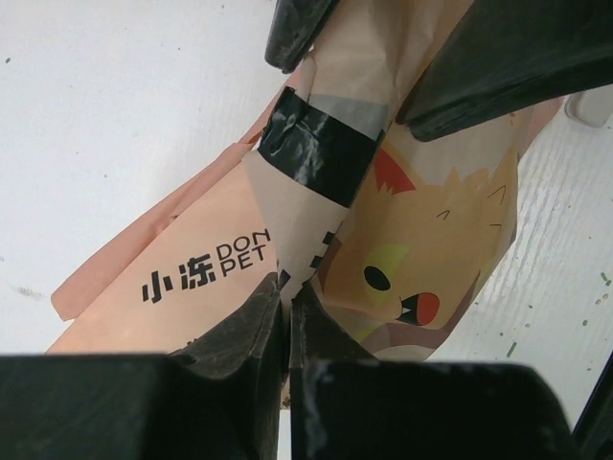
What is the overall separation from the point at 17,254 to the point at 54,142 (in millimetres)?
107

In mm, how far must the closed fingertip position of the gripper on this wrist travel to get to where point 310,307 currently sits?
42

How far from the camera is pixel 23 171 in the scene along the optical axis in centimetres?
34.0

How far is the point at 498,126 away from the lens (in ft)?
0.511

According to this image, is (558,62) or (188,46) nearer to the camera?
(558,62)

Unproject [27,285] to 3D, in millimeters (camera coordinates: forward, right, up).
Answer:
(357, -244, -48)

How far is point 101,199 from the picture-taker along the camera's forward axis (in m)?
0.325

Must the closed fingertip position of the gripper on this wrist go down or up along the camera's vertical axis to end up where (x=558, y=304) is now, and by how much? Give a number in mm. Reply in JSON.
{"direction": "down", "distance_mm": 27}

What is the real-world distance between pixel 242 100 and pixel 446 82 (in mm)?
210

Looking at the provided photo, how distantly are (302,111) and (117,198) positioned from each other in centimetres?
26.3

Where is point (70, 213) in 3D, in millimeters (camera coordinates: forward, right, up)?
(335, -192, 14)

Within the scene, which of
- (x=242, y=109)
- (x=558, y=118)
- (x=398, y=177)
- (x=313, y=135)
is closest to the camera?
(x=313, y=135)

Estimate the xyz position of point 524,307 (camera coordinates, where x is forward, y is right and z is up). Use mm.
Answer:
(259, 137, -48)

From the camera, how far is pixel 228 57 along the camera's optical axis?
28.3 cm

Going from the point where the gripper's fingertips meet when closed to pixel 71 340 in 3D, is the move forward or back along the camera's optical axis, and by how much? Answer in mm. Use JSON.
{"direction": "forward", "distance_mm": 30}

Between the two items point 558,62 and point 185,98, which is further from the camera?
point 185,98

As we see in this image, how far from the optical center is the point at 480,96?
9.0 centimetres

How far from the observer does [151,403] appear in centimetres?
3.3

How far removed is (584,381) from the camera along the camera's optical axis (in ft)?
0.839

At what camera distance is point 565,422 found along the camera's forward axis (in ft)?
0.101

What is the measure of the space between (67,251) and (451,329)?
30.7 centimetres

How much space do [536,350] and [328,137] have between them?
0.766ft

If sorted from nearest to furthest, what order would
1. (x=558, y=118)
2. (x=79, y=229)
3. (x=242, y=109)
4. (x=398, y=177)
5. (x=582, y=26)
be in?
(x=582, y=26) → (x=398, y=177) → (x=558, y=118) → (x=242, y=109) → (x=79, y=229)

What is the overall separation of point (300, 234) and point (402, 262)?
0.067 metres

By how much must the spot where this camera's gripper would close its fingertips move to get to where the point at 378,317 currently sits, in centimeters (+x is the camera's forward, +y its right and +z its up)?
(1.9, 3.5, -1.7)

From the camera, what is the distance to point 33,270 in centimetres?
35.3

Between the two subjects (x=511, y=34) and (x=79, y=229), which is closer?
(x=511, y=34)
